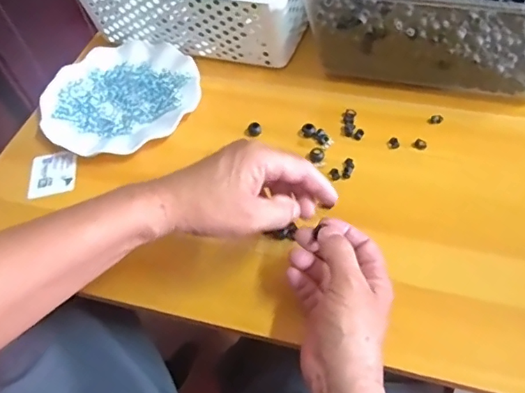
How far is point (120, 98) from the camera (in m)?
0.61
